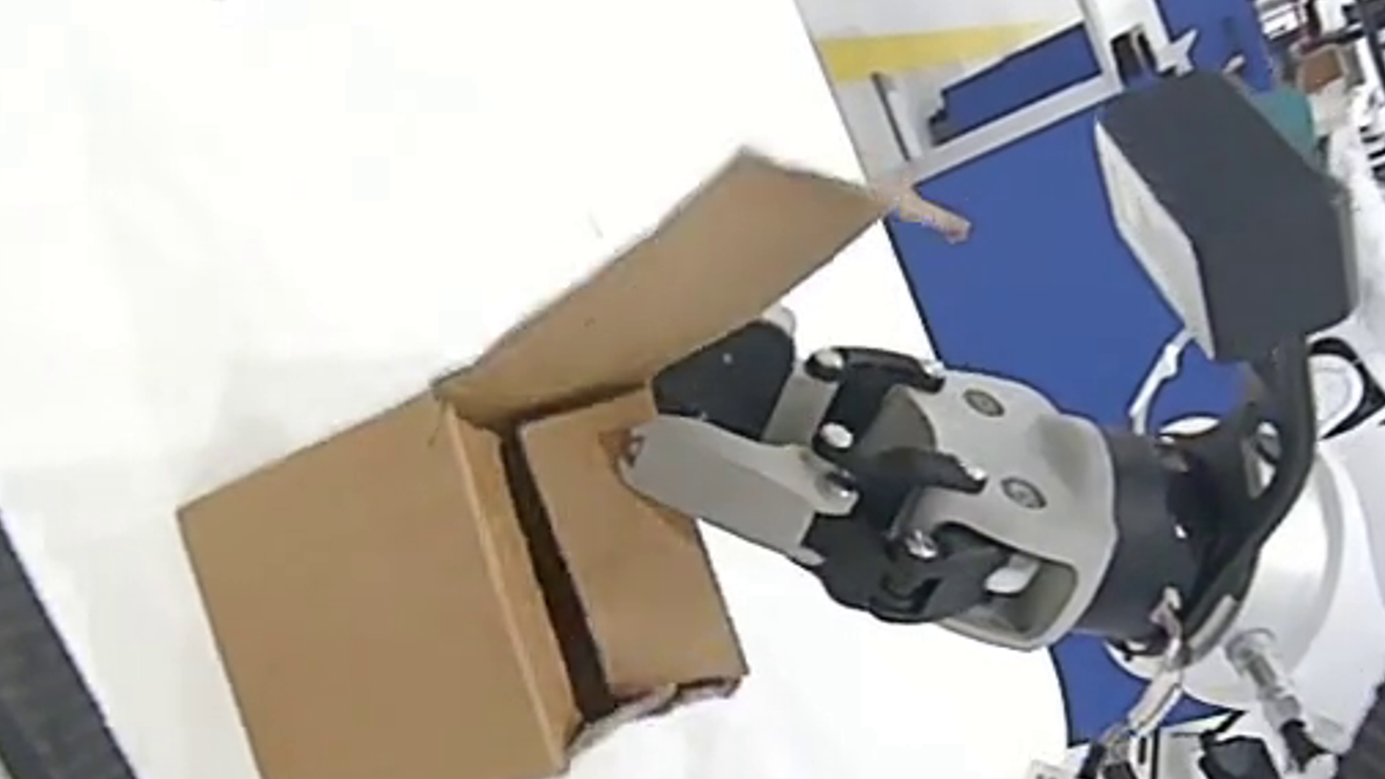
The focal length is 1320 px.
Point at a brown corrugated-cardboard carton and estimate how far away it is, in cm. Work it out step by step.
Location: (442, 593)
Opposite edges: (480, 356), (693, 695)
Span in pixels = sqrt((693 - 480)^2 + (695 - 356)^2) = 400 px
Actual span: about 8.9 cm
Distance from the camera = focal length * actual span / span in pixels = 1320 * 8.9 / 400 = 29.4 cm
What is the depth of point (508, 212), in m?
0.431
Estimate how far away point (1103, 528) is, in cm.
32.6
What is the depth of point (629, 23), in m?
0.539
